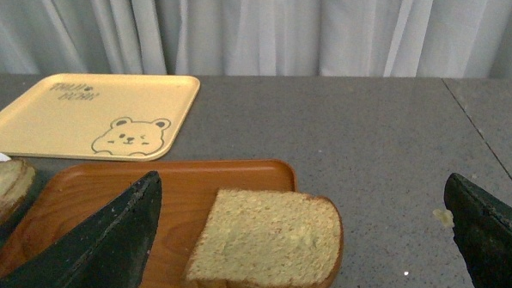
To get the tool pointing straight at the slice at (268, 245), which way do I go and by how much? I'd say 1.5 cm to the left and 21.0 cm down.
Could you estimate how far the wooden tray at (82, 187) is from the fingertips of the gripper? roughly 42.1 cm
would 6 cm of forward travel leave the gripper short of the slice at (268, 245) yes
